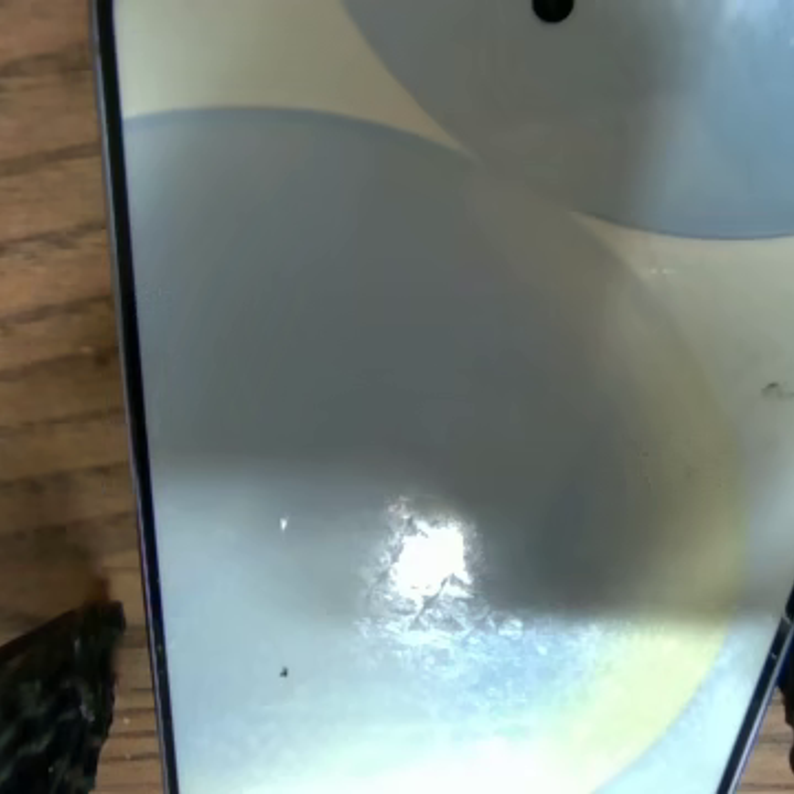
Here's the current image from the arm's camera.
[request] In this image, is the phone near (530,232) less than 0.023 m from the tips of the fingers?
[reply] no
